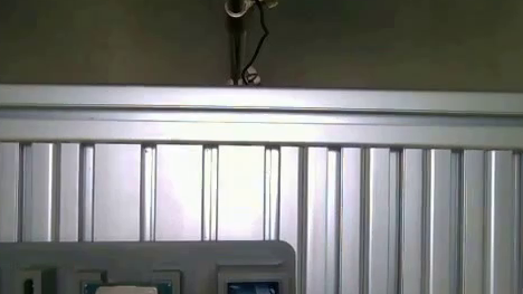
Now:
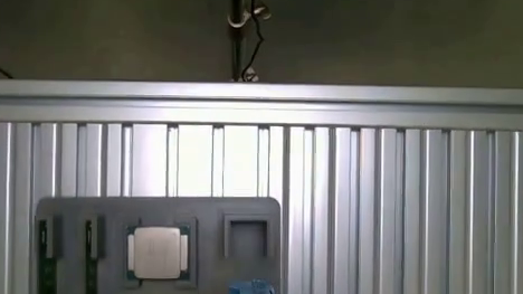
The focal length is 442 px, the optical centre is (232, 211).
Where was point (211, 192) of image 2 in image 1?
[202, 235]
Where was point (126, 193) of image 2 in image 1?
[87, 237]
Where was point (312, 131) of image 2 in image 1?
[338, 151]
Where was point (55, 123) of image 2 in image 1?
out of view
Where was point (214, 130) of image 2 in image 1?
[204, 151]
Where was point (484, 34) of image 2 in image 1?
[506, 28]
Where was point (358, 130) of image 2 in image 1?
[400, 149]
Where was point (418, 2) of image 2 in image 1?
out of view
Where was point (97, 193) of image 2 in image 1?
[47, 237]
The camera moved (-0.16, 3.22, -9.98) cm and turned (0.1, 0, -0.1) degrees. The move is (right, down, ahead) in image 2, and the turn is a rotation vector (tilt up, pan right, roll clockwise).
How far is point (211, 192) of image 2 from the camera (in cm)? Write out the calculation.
Same point in image 1: (202, 235)
Lens distortion: small
Corrected for the turn = (202, 235) rotated by (-0.1, 0, 0.1) degrees = (202, 236)
Parallax in y = 236 - 192 = 44 px
Pixels from centre = 236 - 211 = 25 px
Depth = (focal length * move down - pixels from centre * move ahead) / parallax = (442 * 3.22 - 25 * (-9.98)) / 44 = (1423.24 - (-249.5)) / 44 = 1672.74 / 44 = 38.0 cm
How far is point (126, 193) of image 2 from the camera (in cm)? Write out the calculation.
Same point in image 1: (87, 237)
Lens distortion: small
Corrected for the turn = (87, 237) rotated by (-0.1, 0, 0.1) degrees = (87, 238)
Parallax in y = 238 - 193 = 45 px
Pixels from centre = 238 - 211 = 27 px
Depth = (focal length * move down - pixels from centre * move ahead) / parallax = (442 * 3.22 - 27 * (-9.98)) / 45 = (1423.24 - (-269.46)) / 45 = 1692.7 / 45 = 37.6 cm
